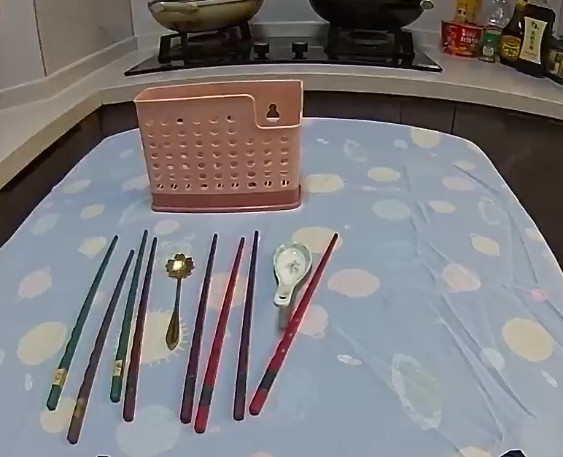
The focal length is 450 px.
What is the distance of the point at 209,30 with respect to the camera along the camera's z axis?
3.695 ft

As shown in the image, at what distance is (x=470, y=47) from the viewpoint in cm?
121.4

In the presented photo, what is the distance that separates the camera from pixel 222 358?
0.35m

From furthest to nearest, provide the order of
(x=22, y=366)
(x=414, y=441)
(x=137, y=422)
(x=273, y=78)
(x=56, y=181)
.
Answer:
1. (x=273, y=78)
2. (x=56, y=181)
3. (x=22, y=366)
4. (x=137, y=422)
5. (x=414, y=441)

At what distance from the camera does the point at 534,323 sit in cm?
37.4

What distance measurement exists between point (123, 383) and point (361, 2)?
101.7 cm

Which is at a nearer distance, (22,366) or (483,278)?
(22,366)

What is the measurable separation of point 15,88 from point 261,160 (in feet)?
2.71

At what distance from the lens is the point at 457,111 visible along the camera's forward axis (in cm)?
93.7

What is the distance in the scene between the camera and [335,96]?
95.1 cm

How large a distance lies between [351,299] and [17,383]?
0.31 metres

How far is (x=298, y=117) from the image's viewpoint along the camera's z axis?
0.53 meters

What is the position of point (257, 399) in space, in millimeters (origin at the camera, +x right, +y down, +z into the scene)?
(-18, 123, 311)

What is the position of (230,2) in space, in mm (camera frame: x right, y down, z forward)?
(-135, -586, 1051)

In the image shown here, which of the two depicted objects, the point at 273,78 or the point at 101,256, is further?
the point at 273,78

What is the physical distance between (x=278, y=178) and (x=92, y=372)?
300mm

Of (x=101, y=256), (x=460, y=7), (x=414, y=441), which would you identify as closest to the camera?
(x=414, y=441)

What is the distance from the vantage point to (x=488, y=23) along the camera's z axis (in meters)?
1.26

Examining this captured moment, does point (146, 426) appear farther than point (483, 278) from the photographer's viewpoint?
No

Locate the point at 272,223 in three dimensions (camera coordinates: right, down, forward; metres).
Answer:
(-0.010, -0.006, 0.519)

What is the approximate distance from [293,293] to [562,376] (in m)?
0.26

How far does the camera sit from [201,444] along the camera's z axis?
0.28m

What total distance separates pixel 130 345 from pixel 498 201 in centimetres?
49.3
